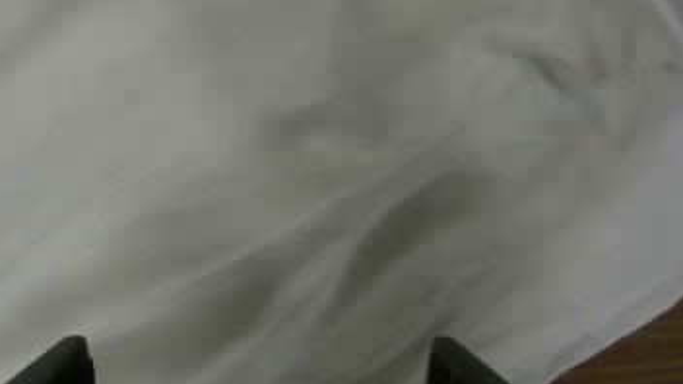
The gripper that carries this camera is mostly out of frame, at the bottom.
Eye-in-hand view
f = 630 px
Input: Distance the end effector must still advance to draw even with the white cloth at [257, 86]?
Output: 13.6 centimeters
